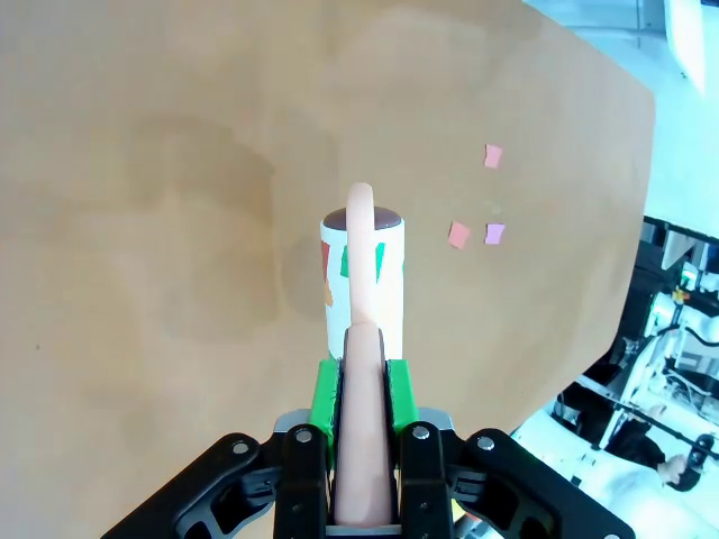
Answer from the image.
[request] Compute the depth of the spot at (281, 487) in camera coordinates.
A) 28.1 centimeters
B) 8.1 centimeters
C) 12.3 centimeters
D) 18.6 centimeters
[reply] B) 8.1 centimeters
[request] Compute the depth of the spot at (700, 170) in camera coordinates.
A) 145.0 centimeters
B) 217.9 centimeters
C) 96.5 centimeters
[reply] C) 96.5 centimeters
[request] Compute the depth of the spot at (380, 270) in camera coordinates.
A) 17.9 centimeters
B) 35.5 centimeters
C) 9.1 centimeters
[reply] A) 17.9 centimeters
